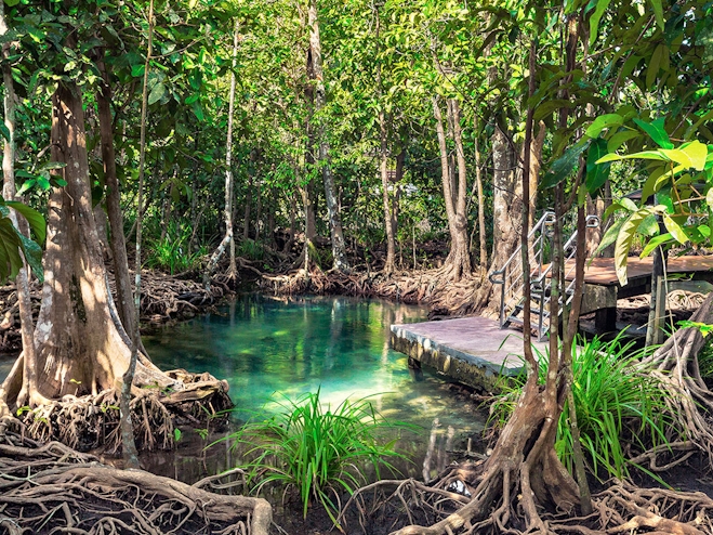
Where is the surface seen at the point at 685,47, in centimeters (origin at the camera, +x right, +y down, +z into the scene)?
(167, -112, 357)

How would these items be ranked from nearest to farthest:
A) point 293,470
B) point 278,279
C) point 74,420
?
1. point 293,470
2. point 74,420
3. point 278,279

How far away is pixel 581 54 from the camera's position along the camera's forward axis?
306 inches

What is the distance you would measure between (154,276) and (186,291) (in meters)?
0.86

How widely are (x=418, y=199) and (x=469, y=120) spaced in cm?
594

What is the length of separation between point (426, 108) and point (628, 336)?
19.8 ft

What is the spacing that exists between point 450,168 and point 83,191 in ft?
35.3

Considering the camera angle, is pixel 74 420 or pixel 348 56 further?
pixel 348 56

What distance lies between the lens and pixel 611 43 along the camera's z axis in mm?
3563

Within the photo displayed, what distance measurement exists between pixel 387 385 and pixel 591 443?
359 cm

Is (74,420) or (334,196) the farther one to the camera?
(334,196)

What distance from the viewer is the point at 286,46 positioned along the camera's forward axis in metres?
13.7

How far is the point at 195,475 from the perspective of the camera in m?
4.97

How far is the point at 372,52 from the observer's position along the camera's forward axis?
1197 centimetres

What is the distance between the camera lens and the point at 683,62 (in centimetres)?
419

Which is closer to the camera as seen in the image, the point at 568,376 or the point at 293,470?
the point at 568,376

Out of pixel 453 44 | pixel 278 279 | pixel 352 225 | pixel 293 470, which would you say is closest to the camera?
pixel 293 470

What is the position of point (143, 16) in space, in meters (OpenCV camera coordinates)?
(-1.50, -1.76, 4.90)

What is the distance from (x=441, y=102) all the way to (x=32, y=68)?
9151 millimetres

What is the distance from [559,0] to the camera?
3.26 metres

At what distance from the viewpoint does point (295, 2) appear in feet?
45.3

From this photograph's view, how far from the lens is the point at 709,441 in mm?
4434

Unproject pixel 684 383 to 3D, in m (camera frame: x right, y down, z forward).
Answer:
(2.27, 0.80, 4.87)
